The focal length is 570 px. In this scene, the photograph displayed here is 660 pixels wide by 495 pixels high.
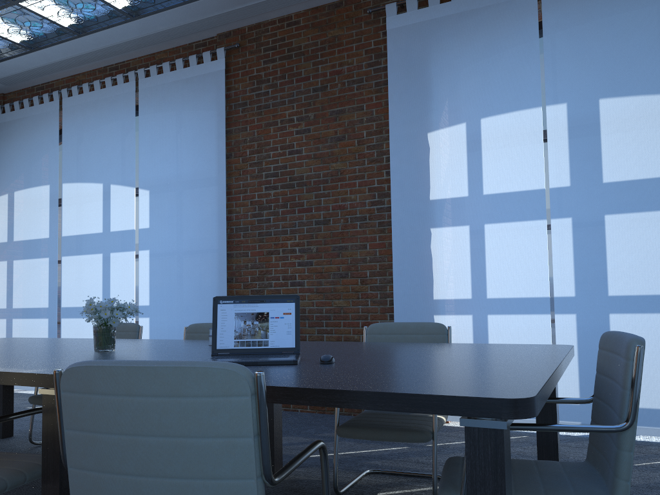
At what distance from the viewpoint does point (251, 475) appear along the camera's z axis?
129 cm

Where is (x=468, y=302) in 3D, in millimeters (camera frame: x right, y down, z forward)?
(1171, 272, 4813)

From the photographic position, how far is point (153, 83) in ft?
21.3

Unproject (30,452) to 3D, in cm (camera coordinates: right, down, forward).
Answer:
(-220, 134, 420)

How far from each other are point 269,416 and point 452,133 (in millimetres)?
2893

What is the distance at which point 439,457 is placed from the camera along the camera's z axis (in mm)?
3853

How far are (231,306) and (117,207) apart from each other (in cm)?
464

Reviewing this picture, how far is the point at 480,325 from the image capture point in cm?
476

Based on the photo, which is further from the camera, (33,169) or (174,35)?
(33,169)

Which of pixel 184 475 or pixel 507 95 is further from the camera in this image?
pixel 507 95

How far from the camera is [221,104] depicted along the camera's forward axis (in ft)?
19.8

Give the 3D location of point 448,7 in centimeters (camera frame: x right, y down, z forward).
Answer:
(104, -230, 500)

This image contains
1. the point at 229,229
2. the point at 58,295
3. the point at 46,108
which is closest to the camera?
the point at 229,229

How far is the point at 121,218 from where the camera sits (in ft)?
21.7

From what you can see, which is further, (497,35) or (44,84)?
(44,84)

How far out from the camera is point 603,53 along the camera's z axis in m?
4.44

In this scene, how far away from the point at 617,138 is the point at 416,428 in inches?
114

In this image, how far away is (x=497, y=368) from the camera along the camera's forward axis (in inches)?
78.1

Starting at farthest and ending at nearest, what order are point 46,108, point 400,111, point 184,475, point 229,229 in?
point 46,108
point 229,229
point 400,111
point 184,475

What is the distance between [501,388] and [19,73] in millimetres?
7595

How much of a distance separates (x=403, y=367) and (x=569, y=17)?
380 centimetres

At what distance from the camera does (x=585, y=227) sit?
14.6 feet

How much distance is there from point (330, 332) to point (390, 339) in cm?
192
